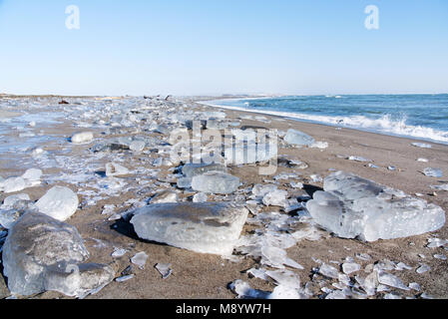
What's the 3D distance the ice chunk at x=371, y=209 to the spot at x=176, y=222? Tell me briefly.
My estimate is 3.0 feet.
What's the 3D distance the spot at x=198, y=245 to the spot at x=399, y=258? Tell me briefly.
My estimate is 2.8 feet.
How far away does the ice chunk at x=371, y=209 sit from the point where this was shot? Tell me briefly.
4.8 feet, roughly.
